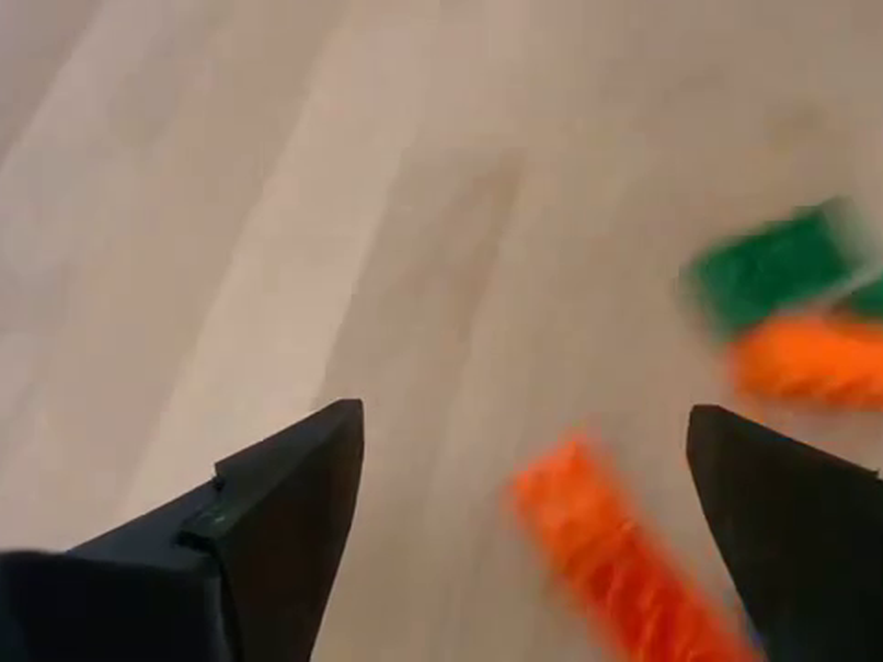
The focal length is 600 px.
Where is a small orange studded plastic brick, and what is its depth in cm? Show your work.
Pixel: (619, 550)
Endpoints: (583, 609), (663, 547)
Apparent size = sqrt((663 - 583)^2 + (609 - 547)^2) = 101 px
Real size ≈ 3.2 cm
Distance from the camera = focal length * real size / apparent size = 600 * 3.2 / 101 = 19.0 cm
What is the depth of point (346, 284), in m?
0.227
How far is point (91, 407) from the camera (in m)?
0.201
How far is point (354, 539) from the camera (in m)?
0.199
